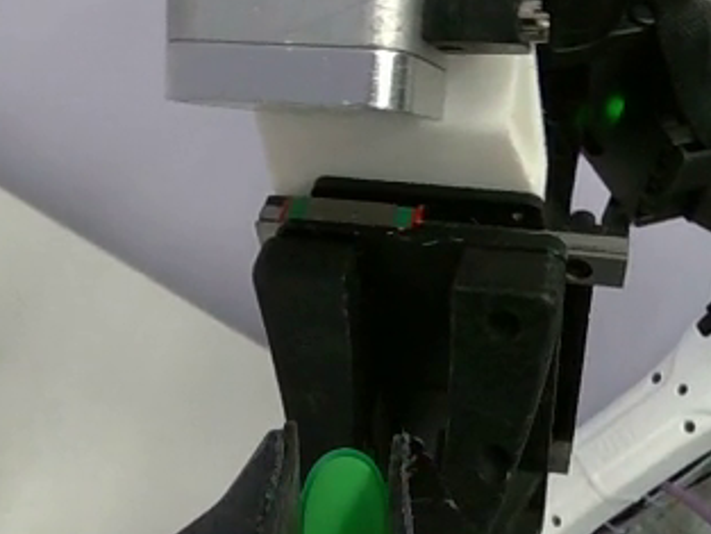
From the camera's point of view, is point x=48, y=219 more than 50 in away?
no
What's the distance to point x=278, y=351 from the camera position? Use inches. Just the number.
7
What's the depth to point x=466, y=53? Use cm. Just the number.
16
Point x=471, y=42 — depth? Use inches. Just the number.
6
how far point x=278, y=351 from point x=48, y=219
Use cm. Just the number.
64
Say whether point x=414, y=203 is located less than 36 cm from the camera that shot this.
yes
